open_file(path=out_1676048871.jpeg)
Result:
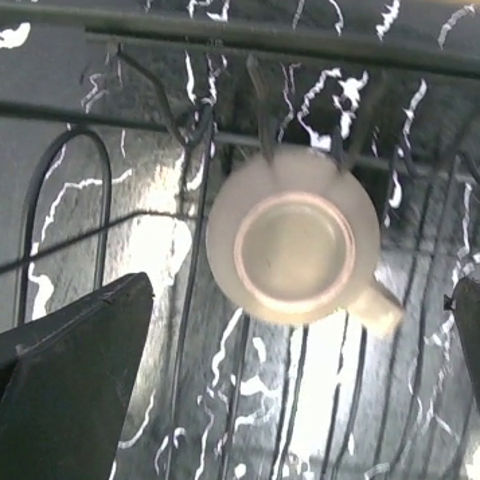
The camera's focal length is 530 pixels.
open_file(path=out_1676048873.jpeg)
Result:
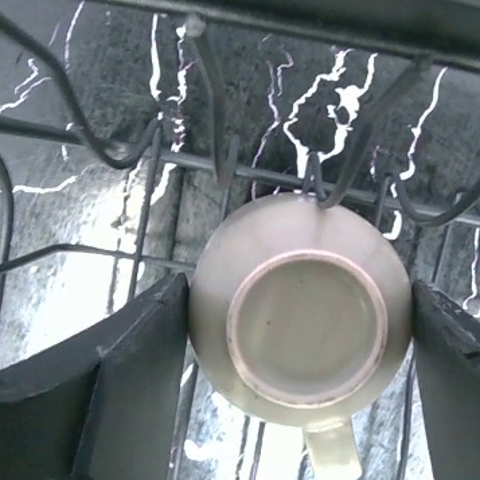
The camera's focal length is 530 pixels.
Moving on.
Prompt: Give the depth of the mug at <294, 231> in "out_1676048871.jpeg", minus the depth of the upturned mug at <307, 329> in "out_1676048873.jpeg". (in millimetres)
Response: 48 millimeters.

